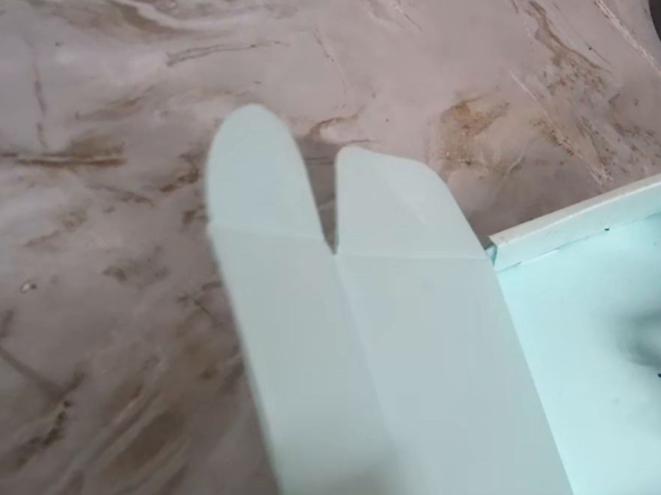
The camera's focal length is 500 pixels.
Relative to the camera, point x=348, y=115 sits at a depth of 10 in.
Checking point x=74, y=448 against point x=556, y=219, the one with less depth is point x=74, y=448.
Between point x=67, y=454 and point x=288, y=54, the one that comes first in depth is point x=67, y=454.
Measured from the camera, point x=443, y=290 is 7 in away.
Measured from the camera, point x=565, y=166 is 12 in away.
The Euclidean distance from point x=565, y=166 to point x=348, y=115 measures 6 in.
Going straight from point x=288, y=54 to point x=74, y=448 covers 7 in.
